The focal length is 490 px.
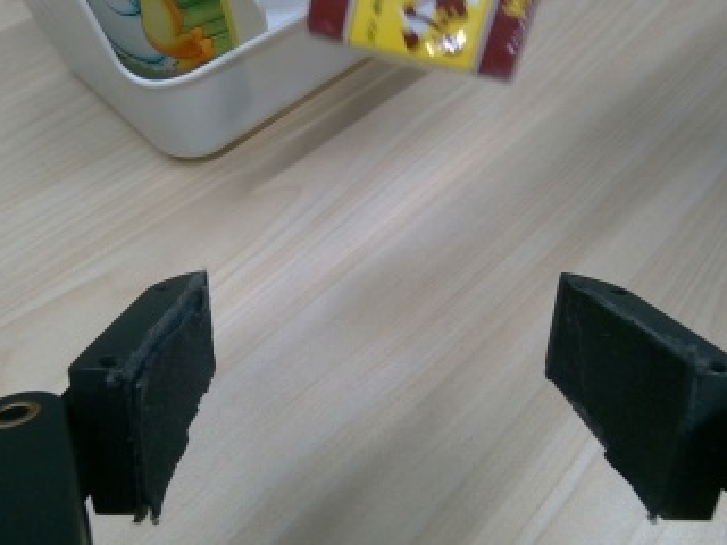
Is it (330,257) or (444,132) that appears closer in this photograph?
(330,257)

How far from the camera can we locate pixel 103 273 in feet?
0.65

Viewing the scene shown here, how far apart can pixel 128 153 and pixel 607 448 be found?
0.23 m

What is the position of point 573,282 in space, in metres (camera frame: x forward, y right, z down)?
(0.095, 0.040, 0.002)

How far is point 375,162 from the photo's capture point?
23.3 centimetres

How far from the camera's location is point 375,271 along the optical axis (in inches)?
7.93

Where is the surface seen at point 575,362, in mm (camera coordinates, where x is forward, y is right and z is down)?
(94, 40, 17)

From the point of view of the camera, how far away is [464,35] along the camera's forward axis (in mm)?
144

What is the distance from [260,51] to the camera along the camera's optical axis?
0.20m

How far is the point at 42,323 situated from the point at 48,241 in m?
0.04

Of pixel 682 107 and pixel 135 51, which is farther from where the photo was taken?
pixel 682 107

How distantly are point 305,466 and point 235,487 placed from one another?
0.02 metres

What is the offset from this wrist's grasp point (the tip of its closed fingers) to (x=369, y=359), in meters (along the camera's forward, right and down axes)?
(0.067, -0.002, 0.025)

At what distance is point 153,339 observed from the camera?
0.07 m

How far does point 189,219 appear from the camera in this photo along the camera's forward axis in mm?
213

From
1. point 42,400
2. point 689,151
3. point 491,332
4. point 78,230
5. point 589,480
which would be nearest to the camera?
point 42,400

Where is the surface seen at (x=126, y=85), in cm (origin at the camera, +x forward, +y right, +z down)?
(18.8, -9.3, -7.4)

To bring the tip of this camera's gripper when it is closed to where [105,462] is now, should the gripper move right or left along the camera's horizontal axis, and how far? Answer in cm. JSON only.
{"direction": "left", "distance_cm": 3.9}

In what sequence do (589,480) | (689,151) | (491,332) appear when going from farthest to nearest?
(689,151) > (491,332) > (589,480)

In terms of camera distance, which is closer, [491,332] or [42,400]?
[42,400]

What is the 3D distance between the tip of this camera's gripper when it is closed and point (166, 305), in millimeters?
49

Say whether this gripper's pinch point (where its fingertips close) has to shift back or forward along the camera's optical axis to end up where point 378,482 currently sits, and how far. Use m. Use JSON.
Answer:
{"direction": "forward", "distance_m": 0.046}

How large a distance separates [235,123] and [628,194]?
0.589 feet

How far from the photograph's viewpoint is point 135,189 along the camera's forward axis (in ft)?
0.73

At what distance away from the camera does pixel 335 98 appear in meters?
0.26

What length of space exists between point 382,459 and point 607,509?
0.235ft

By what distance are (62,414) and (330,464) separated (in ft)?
0.37
